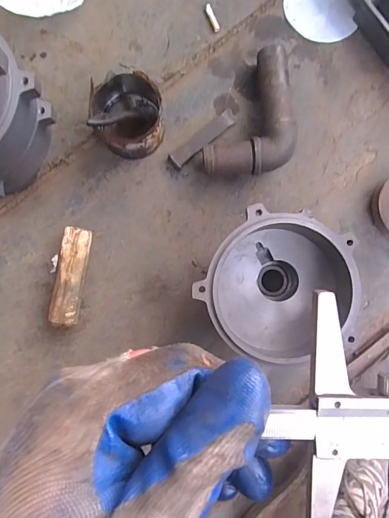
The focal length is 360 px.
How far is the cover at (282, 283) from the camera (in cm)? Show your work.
Edges: (191, 289), (361, 289)
Physical size ≈ 24.3 cm
Apparent size = 361 - 191 = 170 px
Distance = focal length × physical size / apparent size = 360 × 24.3 / 170 = 51.5 cm
